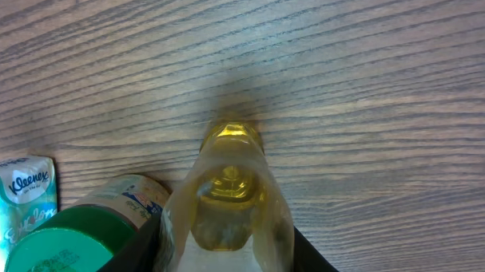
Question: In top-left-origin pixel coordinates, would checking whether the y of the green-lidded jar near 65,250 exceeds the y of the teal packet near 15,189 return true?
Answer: Yes.

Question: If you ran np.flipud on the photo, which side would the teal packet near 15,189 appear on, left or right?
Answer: Left.

